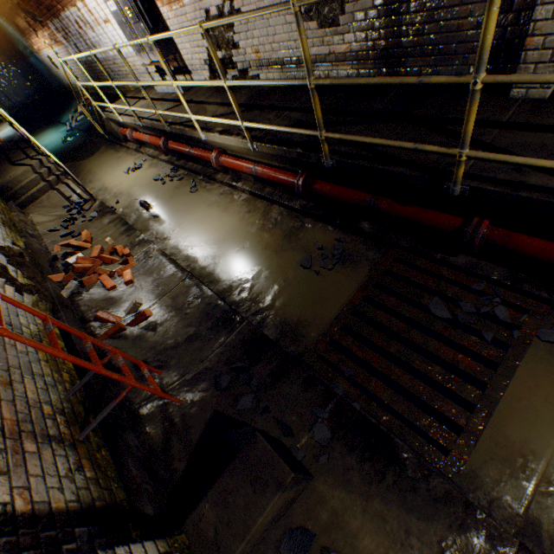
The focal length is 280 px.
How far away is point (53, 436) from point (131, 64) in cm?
901

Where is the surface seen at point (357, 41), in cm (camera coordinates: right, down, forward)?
(93, -272, 319)

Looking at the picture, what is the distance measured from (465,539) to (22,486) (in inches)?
96.9

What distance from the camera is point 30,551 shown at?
1183 millimetres

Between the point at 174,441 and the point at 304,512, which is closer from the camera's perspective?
the point at 304,512

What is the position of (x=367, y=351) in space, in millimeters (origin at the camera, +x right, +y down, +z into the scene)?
(837, 693, 2562)

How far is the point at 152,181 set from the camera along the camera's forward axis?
20.6 ft

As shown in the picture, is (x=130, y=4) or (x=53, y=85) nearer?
(x=130, y=4)

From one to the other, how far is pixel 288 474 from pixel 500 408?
5.42ft

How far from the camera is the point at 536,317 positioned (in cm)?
227

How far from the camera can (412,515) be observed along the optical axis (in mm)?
1775

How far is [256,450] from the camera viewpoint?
1.76 metres

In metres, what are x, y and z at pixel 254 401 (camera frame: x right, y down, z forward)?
(-0.20, 1.12, 2.49)

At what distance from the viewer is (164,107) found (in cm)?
584

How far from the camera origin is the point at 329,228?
3660 millimetres

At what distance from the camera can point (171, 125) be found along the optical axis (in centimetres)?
503

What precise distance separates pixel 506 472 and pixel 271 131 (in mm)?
4018

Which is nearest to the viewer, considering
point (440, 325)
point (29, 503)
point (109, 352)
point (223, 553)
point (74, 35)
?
point (29, 503)

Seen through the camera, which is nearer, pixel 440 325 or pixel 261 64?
pixel 440 325

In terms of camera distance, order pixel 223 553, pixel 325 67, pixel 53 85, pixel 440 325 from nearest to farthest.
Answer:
pixel 223 553
pixel 440 325
pixel 325 67
pixel 53 85

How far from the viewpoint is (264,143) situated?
3506 mm

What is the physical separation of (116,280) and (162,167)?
3597 mm

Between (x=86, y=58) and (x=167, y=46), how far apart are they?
19.7 ft
